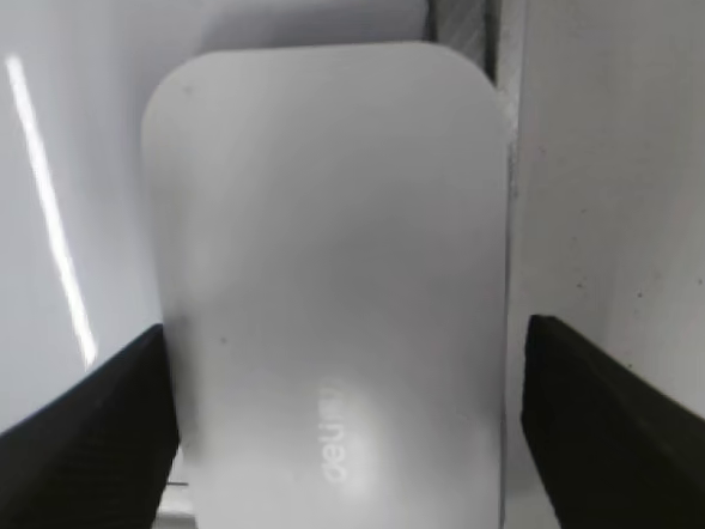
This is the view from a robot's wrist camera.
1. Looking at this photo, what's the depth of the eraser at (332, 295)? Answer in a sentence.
The distance between the lens and the eraser at (332, 295) is 106 millimetres.
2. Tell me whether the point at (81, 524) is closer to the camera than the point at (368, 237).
yes
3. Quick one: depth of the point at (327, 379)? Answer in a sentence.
The distance from the camera to the point at (327, 379) is 110 millimetres.
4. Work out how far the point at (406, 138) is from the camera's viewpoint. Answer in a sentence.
Measured from the camera, the point at (406, 138) is 100 millimetres away.
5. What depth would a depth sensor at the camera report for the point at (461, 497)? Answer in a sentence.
In camera coordinates, the point at (461, 497) has a depth of 118 millimetres.
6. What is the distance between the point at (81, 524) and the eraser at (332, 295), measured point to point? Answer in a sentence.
The distance from the point at (81, 524) to the eraser at (332, 295) is 50 millimetres.
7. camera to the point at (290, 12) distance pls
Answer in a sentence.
The point at (290, 12) sits 117 millimetres from the camera.
